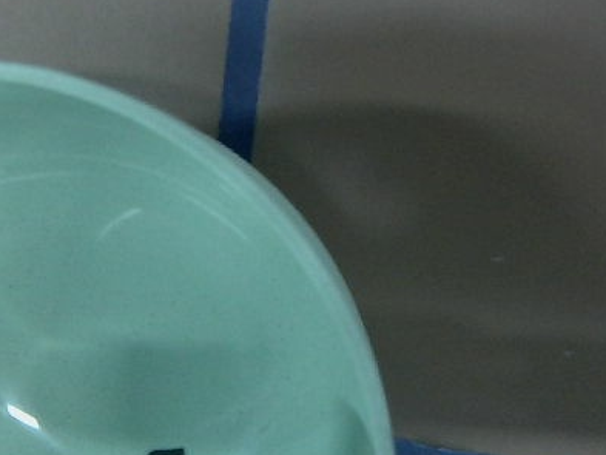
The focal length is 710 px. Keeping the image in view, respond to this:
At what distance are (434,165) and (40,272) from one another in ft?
0.344

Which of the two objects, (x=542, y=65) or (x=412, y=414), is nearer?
(x=542, y=65)

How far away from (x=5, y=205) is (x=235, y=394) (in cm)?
7.4

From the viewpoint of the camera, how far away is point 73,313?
0.629 feet

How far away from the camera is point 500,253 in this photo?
0.179m

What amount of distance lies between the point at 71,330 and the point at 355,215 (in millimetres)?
80

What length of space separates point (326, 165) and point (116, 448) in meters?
0.094

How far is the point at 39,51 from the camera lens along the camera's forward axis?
0.630ft

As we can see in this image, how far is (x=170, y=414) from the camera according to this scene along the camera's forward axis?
19.2 cm

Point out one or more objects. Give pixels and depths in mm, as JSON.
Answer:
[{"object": "green bowl", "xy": [82, 293], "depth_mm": 190}]

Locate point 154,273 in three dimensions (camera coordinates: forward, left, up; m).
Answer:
(0.186, 0.038, -0.012)

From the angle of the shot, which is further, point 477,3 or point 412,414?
point 412,414

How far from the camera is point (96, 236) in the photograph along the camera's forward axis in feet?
0.611

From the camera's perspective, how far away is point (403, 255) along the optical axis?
0.604ft

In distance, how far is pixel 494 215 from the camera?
0.584 feet

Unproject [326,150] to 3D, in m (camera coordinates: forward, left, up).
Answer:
(0.183, -0.006, 0.020)

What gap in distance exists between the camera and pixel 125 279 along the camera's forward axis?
7.40 inches
